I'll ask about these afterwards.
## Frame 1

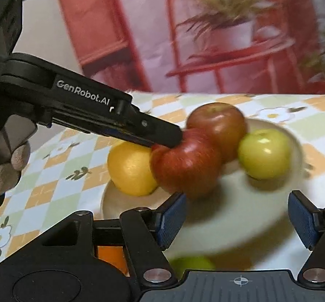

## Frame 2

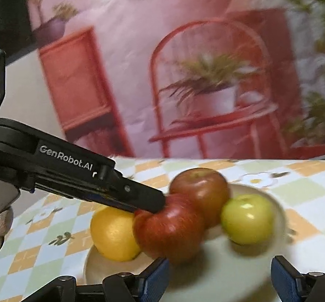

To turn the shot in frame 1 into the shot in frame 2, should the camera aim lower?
No.
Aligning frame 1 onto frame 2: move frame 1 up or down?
Down.
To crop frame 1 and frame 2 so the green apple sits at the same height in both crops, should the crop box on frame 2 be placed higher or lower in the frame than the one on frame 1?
Lower.
